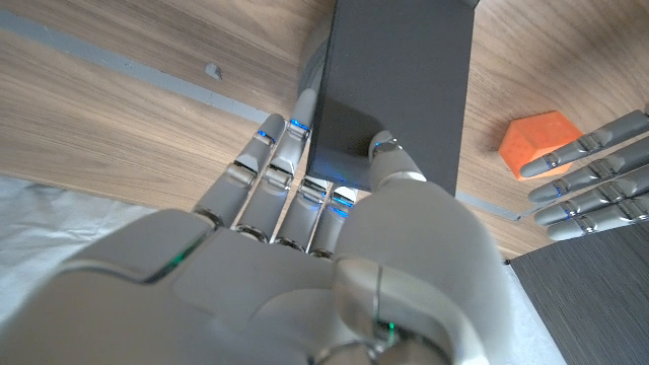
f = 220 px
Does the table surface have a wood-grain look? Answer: Yes, the table surface has a wood-grain look.
Along the viewing direction, how far away is the small orange block near (541, 145) in m? Return JSON. Answer: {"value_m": 0.261}
how far is it the dark cover near (400, 70) to the surface at (297, 121)
[m] Return JSON. Answer: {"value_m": 0.076}
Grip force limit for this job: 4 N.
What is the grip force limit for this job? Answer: 4 N
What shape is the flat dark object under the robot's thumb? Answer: It is rectangular.
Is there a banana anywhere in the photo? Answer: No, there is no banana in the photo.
Check which of the dark cover near (400, 70) and the surface at (551, 267) is farther from the camera. Return JSON. Answer: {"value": "surface at (551, 267)"}
Given the surface at (546, 270) and the surface at (338, 49), return the one farther from the camera. Return JSON. Answer: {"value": "surface at (546, 270)"}
